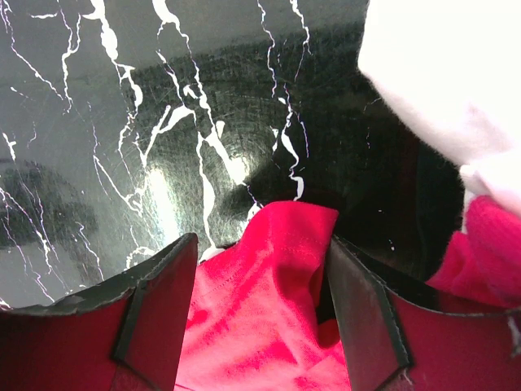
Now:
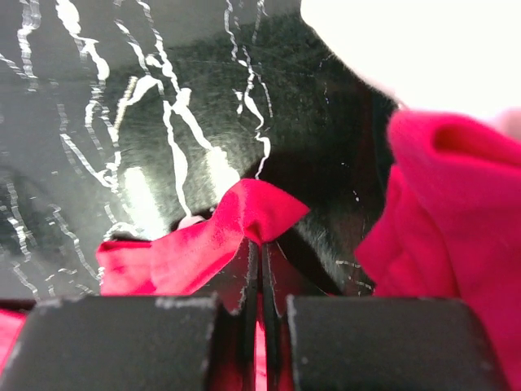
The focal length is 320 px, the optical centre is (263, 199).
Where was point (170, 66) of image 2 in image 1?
[205, 98]
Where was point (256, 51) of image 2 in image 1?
[297, 90]
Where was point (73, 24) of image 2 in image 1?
[112, 50]
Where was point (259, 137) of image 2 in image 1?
[293, 176]
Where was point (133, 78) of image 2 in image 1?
[168, 107]
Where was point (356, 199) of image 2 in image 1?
[392, 248]
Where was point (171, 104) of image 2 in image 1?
[204, 136]
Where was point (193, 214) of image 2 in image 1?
[217, 246]
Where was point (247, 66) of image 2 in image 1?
[286, 104]
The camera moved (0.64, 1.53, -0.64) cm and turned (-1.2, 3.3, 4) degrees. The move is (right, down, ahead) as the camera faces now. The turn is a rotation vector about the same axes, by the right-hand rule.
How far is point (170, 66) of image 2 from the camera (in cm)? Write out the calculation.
Same point in image 1: (205, 98)
Lens distortion: small
Without the rotation = (205, 98) rotated by (1.2, -3.3, -4) degrees = (178, 94)
Shift in y = 94 - 66 = 28 px
Pixels from centre = 94 - 199 = -105 px
Depth = (focal length * move down - pixels from centre * move ahead) / shift = (320 * 1.53 - (-105) * (-0.64)) / 28 = (489.6 - 67.2) / 28 = 422.4 / 28 = 15.1 cm
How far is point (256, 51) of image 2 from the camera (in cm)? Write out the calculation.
Same point in image 1: (297, 90)
Lens distortion: small
Without the rotation = (297, 90) rotated by (1.2, -3.3, -4) degrees = (271, 81)
Shift in y = 81 - 51 = 30 px
Pixels from centre = 81 - 199 = -118 px
Depth = (focal length * move down - pixels from centre * move ahead) / shift = (320 * 1.53 - (-118) * (-0.64)) / 30 = (489.6 - 75.52) / 30 = 414.08 / 30 = 13.8 cm
